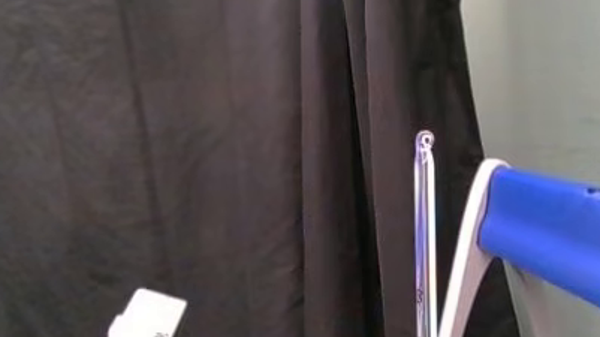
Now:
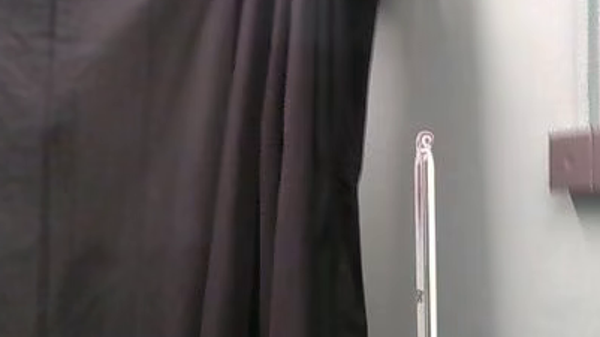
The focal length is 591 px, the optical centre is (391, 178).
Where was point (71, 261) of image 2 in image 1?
[166, 122]
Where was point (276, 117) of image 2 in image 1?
out of view
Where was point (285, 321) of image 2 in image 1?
[389, 153]
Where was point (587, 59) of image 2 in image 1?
out of view
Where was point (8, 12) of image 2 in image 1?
out of view
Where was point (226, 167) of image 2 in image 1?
out of view
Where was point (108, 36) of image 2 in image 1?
out of view
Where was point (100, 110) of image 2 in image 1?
out of view
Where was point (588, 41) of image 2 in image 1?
out of view
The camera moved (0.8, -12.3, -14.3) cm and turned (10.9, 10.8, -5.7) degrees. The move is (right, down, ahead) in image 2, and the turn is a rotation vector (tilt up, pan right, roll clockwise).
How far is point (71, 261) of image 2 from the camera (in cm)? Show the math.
Match in image 1: (166, 122)
Lens distortion: small
With the camera's turn undone = (166, 122) rotated by (-10.9, -10.8, 5.7) degrees = (30, 205)
Shift in y = 205 − 261 = -56 px
Pixels from centre = 205 − 178 = 27 px
Depth = (focal length × move down − pixels from centre × move ahead) / shift = (591 × (-12.3) − 27 × (-14.3)) / (-56) = (-7269.3 − (-386.1)) / (-56) = -6883.2 / (-56) = 122.9 cm
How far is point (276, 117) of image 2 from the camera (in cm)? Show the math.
Match in image 1: out of view, so can't triangulate
Depth ≈ 109.8 cm
